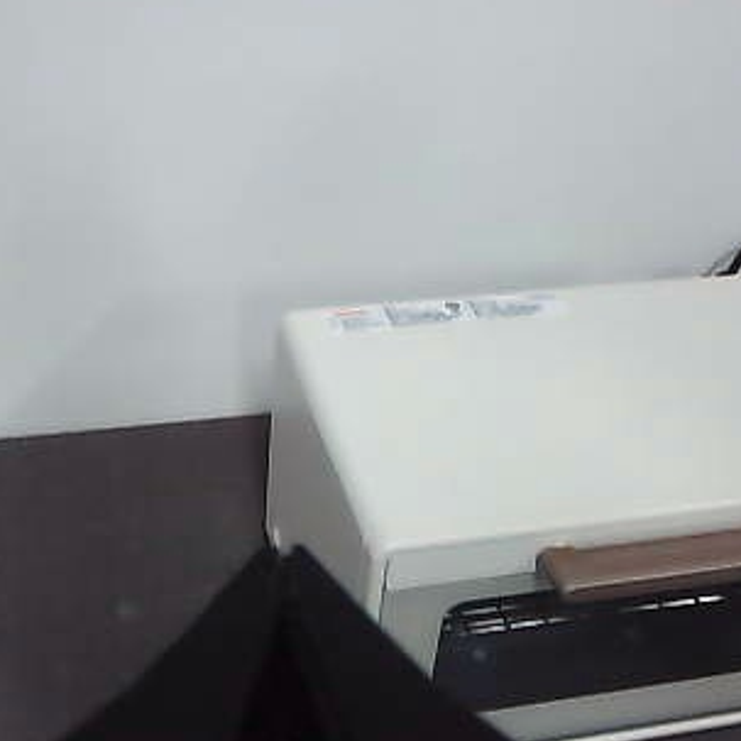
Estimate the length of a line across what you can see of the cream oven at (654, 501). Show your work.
Real size ≈ 26.6 cm
Edge pixels: (638, 285), (672, 731)
Size in the image = √((672 - 638)² + (731 - 285)²) = 447 px
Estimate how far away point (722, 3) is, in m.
0.805
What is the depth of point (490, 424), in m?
0.576
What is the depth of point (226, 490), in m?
0.843
